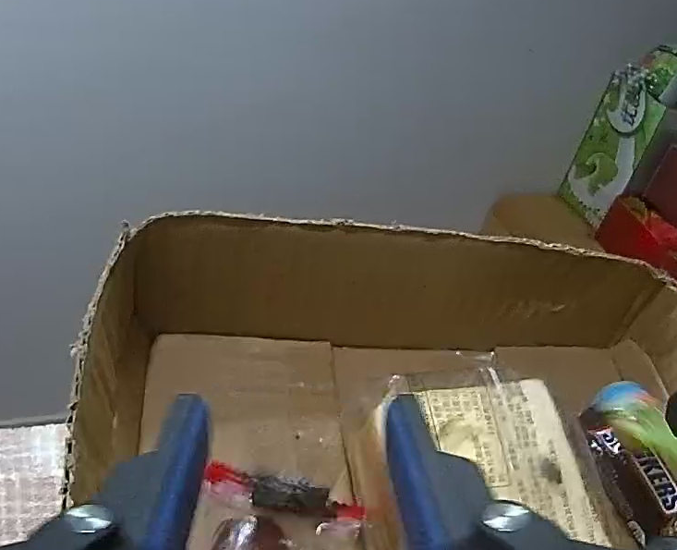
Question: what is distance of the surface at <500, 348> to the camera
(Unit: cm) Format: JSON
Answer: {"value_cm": 27.0}

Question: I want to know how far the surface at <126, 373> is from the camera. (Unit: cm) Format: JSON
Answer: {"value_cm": 19.5}

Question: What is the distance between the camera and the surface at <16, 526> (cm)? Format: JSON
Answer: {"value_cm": 16.2}

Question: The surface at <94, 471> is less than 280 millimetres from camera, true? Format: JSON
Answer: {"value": true}

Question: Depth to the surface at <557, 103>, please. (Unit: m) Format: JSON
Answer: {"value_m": 0.774}

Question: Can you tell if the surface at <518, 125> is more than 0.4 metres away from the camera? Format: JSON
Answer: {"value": true}

